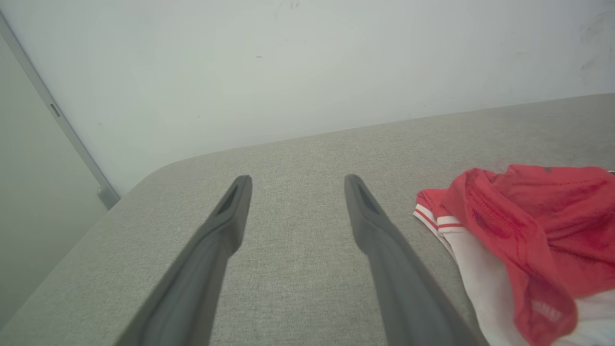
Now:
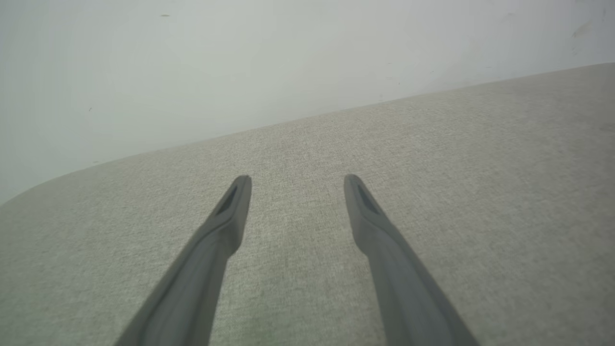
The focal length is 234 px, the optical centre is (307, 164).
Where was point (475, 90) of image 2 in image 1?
[475, 113]
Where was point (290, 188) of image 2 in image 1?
[347, 164]
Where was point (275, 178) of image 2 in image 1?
[338, 160]
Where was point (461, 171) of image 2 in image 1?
[444, 159]
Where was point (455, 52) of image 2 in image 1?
[471, 82]
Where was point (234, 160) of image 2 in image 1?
[310, 150]
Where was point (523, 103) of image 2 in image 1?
[504, 123]
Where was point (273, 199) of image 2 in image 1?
[338, 169]
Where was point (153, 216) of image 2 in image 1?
[272, 175]
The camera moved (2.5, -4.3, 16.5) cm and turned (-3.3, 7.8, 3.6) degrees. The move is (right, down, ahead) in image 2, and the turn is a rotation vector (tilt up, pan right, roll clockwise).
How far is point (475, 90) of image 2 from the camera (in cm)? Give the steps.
Same point in image 1: (475, 113)
Lens distortion: small
Without the rotation = (475, 113) rotated by (3.3, -7.8, -3.6) degrees = (429, 95)
Shift in x = 429 − 475 = -46 px
Pixels from centre = 429 − 307 = 122 px
Depth = (focal length × move right − pixels from centre × move ahead) ÷ shift = (234 × 2.5 − 122 × 16.5) ÷ (-46) = (585 − 2013) ÷ (-46) = -1428 ÷ (-46) = 31.0 cm
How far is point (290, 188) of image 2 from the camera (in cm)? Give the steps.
Same point in image 1: (347, 164)
Lens distortion: small
Without the rotation = (347, 164) rotated by (3.3, -7.8, -3.6) degrees = (314, 149)
Shift in y = 149 − 188 = -39 px
Pixels from centre = 149 − 164 = -15 px
Depth = (focal length × move down − pixels from centre × move ahead) ÷ shift = (234 × (-4.3) − (-15) × 16.5) ÷ (-39) = (-1006.2 − (-247.5)) ÷ (-39) = -758.7 ÷ (-39) = 19.5 cm
